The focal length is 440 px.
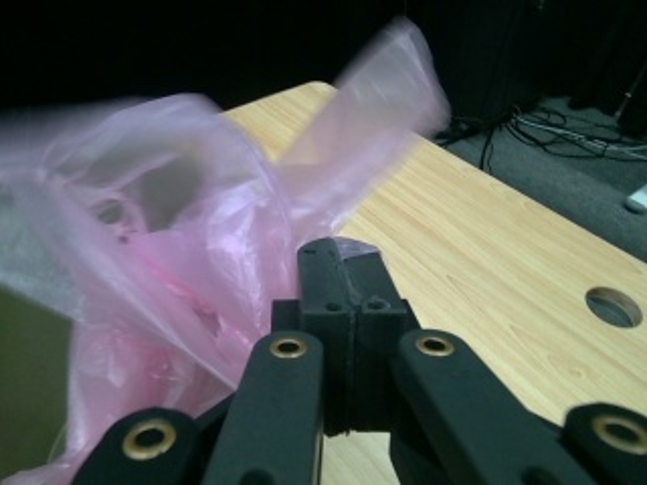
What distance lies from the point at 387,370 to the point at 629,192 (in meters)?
1.922

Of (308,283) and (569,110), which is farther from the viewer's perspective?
(569,110)

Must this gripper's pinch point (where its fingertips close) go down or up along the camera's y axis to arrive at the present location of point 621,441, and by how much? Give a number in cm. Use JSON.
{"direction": "down", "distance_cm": 1.8}

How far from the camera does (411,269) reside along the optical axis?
18.11 inches

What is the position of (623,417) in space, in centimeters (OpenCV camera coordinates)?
(3.8, 2.2, 5.8)

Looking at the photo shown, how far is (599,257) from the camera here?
1.595 feet

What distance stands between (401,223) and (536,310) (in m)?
0.164

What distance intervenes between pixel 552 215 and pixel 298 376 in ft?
1.790

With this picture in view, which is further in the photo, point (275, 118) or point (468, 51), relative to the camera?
point (468, 51)

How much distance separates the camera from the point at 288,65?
1569mm

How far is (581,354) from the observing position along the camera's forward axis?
0.400 m

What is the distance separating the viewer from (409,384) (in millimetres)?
67

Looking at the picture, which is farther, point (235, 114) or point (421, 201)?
point (235, 114)

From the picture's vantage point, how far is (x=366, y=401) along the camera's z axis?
0.270ft

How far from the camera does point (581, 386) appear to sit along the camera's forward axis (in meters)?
0.378

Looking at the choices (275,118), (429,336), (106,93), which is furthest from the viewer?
(106,93)

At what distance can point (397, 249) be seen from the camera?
479 millimetres

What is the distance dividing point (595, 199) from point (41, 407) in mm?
1779

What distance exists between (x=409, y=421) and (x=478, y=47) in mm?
1742

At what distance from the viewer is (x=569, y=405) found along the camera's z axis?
366 mm

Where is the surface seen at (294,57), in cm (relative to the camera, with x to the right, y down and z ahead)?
(-10.7, -66.4, 156.9)

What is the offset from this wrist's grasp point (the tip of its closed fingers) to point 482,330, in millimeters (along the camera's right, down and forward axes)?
(143, 74, 299)

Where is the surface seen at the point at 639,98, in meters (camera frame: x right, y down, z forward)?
(1.289, -0.592, 1.867)

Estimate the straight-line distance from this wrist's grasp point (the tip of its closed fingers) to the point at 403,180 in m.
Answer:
0.470

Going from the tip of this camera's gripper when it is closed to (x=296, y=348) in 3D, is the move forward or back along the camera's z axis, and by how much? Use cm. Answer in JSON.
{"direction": "back", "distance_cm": 4.2}

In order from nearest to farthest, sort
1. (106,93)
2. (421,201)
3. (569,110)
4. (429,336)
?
(429,336), (421,201), (106,93), (569,110)
